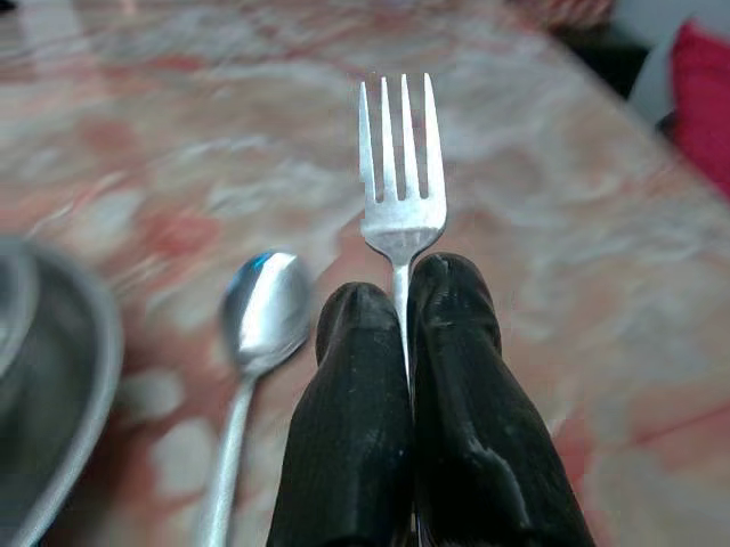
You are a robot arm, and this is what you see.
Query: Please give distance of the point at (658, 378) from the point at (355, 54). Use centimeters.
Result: The point at (355, 54) lies at a distance from the point at (658, 378) of about 40.9 cm.
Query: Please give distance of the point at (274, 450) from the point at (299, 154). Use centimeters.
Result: The point at (299, 154) lies at a distance from the point at (274, 450) of about 21.2 cm.
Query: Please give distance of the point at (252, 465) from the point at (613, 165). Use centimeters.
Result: The point at (613, 165) lies at a distance from the point at (252, 465) of about 30.4 cm.
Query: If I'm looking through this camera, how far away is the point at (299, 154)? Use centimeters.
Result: The point at (299, 154) is at a depth of 31.8 cm.
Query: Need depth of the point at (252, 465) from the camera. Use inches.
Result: Measured from the camera, the point at (252, 465) is 6.4 in away.
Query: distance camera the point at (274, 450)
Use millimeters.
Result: The point at (274, 450) has a depth from the camera of 167 mm.
